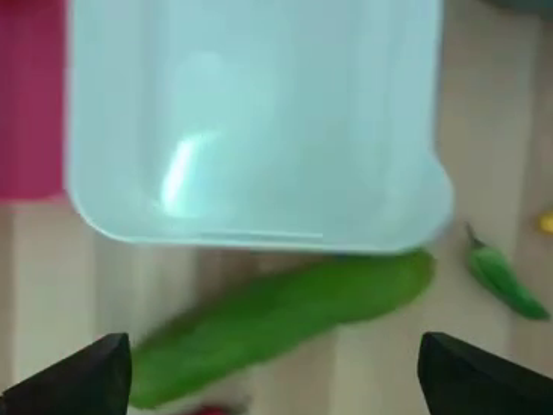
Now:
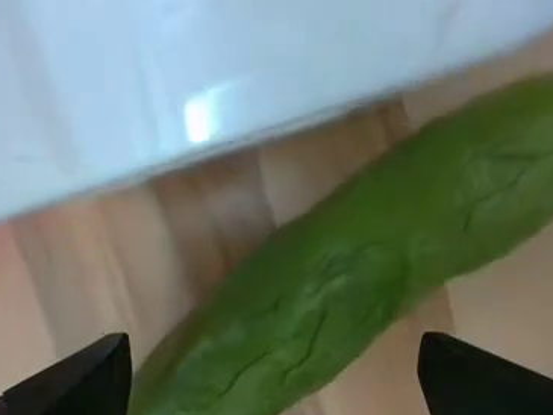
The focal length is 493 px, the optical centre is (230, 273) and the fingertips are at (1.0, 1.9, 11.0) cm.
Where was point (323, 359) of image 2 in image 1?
[269, 348]
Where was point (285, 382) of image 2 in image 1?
[248, 355]
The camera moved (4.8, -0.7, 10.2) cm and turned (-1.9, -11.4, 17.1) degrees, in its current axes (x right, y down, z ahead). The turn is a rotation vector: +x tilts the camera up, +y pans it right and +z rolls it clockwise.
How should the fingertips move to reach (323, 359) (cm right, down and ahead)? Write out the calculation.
Same point in image 1: (269, 348)
Lens distortion: small
Without the rotation = (269, 348) rotated by (1.9, 11.4, -17.1) degrees = (388, 304)
Shift in x = 388 − 323 = 65 px
Pixels from centre = 388 − 230 = 158 px
Depth = (focal length × move right − pixels from centre × move ahead) / shift = (493 × 4.8 − 158 × 10.2) / 65 = (2366.4 − 1611.6) / 65 = 754.8 / 65 = 11.6 cm
Right of the camera = (x − centre x) × depth / focal length = (323 − 230) × 11.6 / 493 = 2.2 cm
Down from the camera = (y − centre y) × depth / focal length = (359 − 273) × 11.6 / 493 = 2.0 cm
Offset = (right, down, depth) − fingertips = (2.2, 2.0, 11.6) − (1.0, 1.9, 11.0) = (1.2, 0.1, 0.6) cm
Between the fingers? maybe
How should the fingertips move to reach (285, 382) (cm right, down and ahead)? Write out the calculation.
Same point in image 1: (248, 355)
Lens distortion: small
Without the rotation = (248, 355) rotated by (1.9, 11.4, -17.1) degrees = (368, 317)
Shift in x = 368 − 285 = 83 px
Pixels from centre = 368 − 230 = 138 px
Depth = (focal length × move right − pixels from centre × move ahead) / shift = (493 × 4.8 − 138 × 10.2) / 83 = (2366.4 − 1407.6) / 83 = 958.8 / 83 = 11.6 cm
Right of the camera = (x − centre x) × depth / focal length = (285 − 230) × 11.6 / 493 = 1.3 cm
Down from the camera = (y − centre y) × depth / focal length = (382 − 273) × 11.6 / 493 = 2.6 cm
Offset = (right, down, depth) − fingertips = (1.3, 2.6, 11.6) − (1.0, 1.9, 11.0) = (0.3, 0.7, 0.6) cm
Between the fingers? yes
